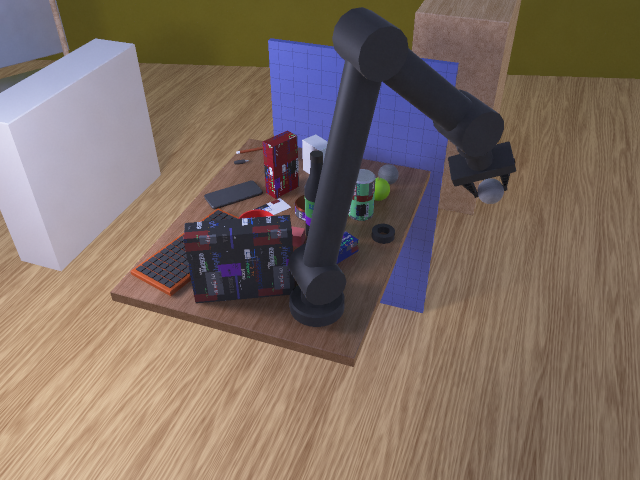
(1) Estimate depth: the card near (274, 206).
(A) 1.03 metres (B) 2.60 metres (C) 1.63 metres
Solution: C
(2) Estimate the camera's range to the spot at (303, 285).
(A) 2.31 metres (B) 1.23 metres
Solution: B
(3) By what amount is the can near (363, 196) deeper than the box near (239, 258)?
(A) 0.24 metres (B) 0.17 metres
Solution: A
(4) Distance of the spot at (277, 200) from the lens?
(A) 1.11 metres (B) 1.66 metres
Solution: B
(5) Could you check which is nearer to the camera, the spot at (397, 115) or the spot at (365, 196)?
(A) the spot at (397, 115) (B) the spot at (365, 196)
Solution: B
